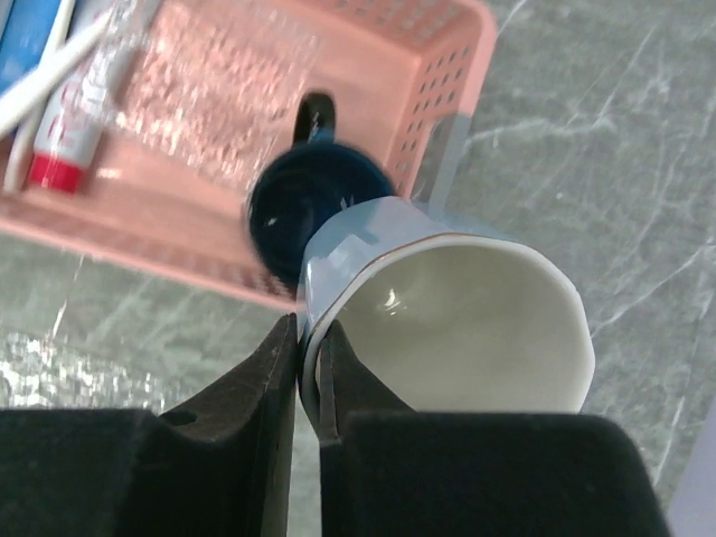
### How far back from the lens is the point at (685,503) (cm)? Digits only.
52.2

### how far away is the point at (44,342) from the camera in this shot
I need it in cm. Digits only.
31.6

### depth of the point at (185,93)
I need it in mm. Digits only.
321

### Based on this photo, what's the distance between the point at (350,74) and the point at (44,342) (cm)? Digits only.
28.6

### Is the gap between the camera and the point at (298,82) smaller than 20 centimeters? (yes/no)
no

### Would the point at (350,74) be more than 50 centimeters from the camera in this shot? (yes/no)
no

